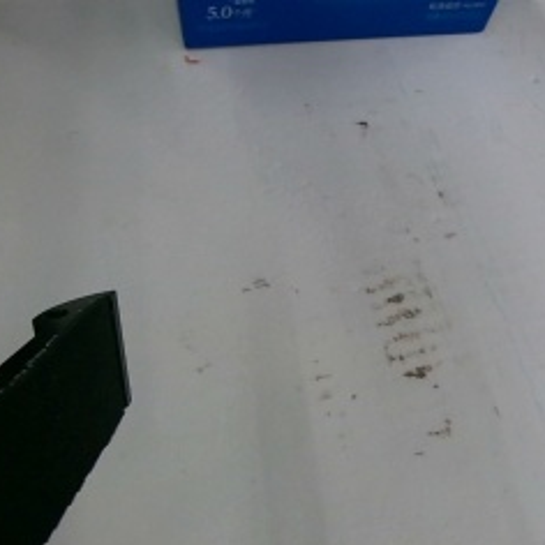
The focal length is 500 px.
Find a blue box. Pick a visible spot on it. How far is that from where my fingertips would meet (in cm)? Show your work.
Where the fingertips would meet: pixel (348, 305), depth ≈ 11.2 cm
Blue box: pixel (329, 24), depth ≈ 37.7 cm
Ahead = object depth - fingertip depth = 37.7 - 11.2 = 26.5 cm
Right of the fingertips ≈ 0.7 cm
Down from the fingertips ≈ -19.7 cm
Distance = sqrt(ahead^2 + right^2 + down^2) = sqrt(26.5^2 + 0.7^2 + (-19.7)^2) = 33.0 cm
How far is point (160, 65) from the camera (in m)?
0.363
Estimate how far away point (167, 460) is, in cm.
24.9
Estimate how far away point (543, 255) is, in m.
0.326
